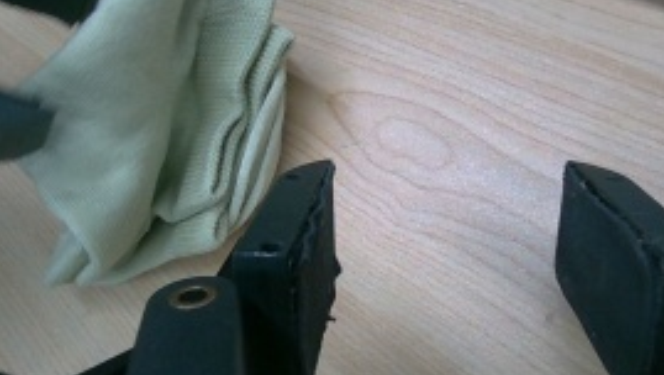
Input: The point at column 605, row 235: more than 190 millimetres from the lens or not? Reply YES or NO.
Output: NO
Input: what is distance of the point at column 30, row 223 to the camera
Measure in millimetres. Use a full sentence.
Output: The depth of the point at column 30, row 223 is 197 millimetres.
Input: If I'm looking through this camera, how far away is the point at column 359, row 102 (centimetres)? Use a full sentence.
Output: Looking through the camera, the point at column 359, row 102 is about 16.2 centimetres away.
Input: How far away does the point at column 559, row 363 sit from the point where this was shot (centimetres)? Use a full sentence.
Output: The point at column 559, row 363 has a depth from the camera of 11.6 centimetres.
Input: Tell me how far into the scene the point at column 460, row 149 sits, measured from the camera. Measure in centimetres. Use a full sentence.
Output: The distance from the camera to the point at column 460, row 149 is 14.3 centimetres.
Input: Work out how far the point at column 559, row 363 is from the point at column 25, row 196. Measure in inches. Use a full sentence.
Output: A string stretched from the point at column 559, row 363 to the point at column 25, row 196 would measure 7.2 inches.
